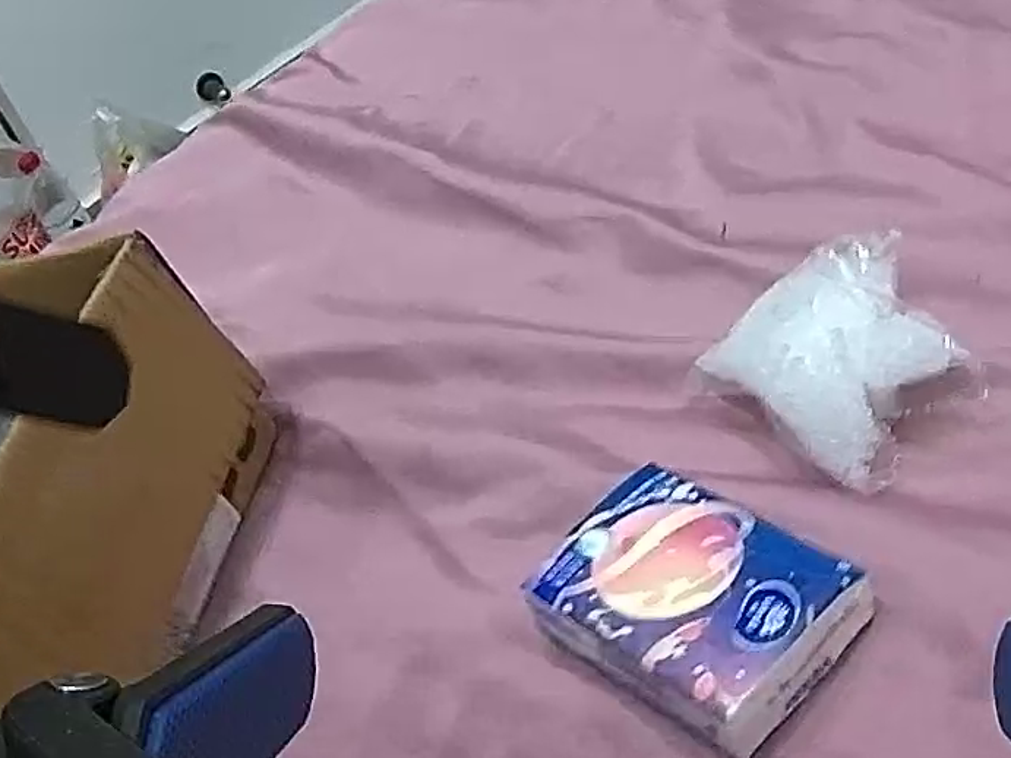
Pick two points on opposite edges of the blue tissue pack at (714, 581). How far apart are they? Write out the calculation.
Physical size: about 5.1 cm
Opposite edges: (637, 696), (758, 518)
Size in the image = sqrt((758 - 637)^2 + (696 - 518)^2) = 215 px
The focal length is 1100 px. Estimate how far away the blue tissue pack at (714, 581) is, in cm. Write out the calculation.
Distance from the camera = focal length * physical size / size in the image = 1100 * 5.1 / 215 = 26.1 cm
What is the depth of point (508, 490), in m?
0.318
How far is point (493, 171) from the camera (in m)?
0.440
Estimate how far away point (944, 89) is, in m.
0.400
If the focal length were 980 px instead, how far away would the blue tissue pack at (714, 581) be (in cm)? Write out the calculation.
Distance from the camera = focal length * physical size / size in the image = 980 * 5.1 / 215 = 23.2 cm
